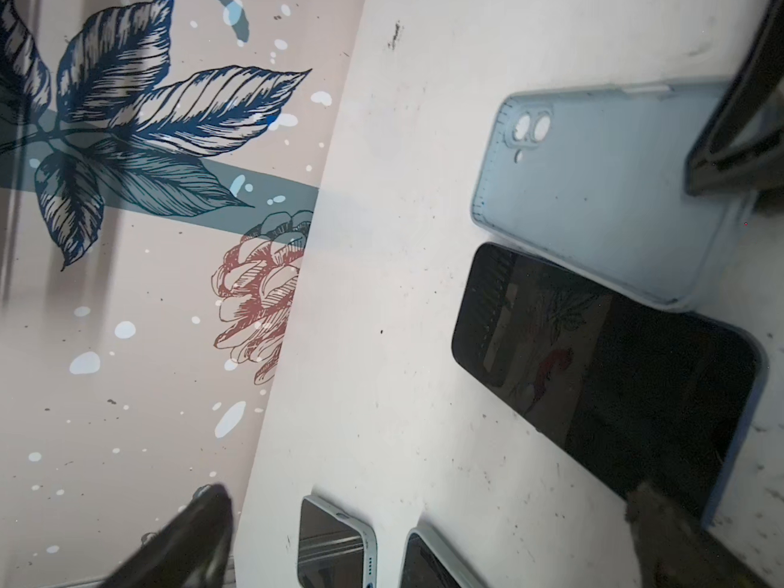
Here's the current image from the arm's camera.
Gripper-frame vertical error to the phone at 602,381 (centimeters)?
Move 2.5 cm down.
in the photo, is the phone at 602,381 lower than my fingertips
No.
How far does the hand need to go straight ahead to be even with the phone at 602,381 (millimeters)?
About 68 mm, forward only.
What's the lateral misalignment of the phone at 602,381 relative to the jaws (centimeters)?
Roughly 7.2 cm right.
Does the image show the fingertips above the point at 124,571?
Yes.
